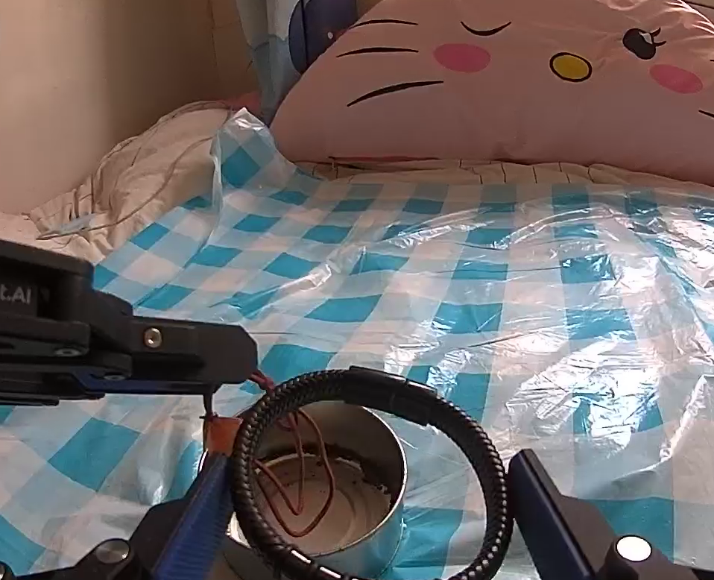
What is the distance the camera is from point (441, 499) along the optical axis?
21.9 cm

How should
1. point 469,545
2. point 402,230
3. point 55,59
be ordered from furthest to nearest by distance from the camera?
point 55,59, point 402,230, point 469,545

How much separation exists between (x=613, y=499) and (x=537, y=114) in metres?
0.702

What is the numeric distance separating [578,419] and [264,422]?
0.205 meters

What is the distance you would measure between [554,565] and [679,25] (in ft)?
3.134

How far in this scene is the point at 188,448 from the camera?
0.845ft

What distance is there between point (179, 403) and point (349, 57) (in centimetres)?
73.4

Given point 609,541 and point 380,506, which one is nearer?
point 609,541

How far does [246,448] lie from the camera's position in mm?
108

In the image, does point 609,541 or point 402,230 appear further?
point 402,230

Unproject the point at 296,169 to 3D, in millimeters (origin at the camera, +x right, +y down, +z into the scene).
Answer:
(-110, -219, 809)

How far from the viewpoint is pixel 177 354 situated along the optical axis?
0.118 m

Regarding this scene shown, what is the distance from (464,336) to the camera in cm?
34.7

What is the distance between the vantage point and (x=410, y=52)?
0.764 metres

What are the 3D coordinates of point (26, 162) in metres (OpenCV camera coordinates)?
(-0.610, -0.255, 0.666)

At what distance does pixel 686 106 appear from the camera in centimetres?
58.8

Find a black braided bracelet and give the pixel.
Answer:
(370, 493)

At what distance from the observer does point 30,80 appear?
64.0 cm
